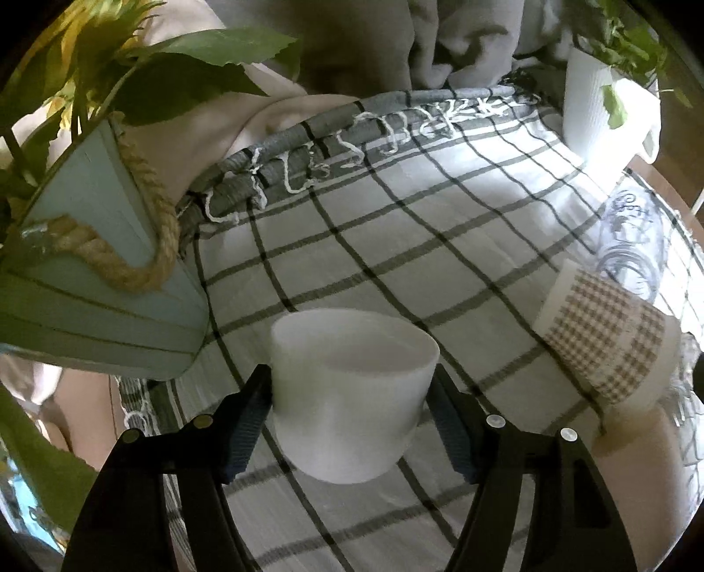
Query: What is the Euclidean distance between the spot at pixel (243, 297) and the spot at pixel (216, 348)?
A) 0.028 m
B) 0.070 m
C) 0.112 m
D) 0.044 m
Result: D)
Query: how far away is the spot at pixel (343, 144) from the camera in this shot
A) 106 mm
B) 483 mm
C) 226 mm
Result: C)
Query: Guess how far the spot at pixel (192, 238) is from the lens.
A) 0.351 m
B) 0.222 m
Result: B)
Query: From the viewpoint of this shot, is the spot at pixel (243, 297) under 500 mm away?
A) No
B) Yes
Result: B)
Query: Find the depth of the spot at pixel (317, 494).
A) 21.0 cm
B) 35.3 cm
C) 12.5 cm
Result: C)
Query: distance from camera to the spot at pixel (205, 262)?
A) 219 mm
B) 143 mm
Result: A)
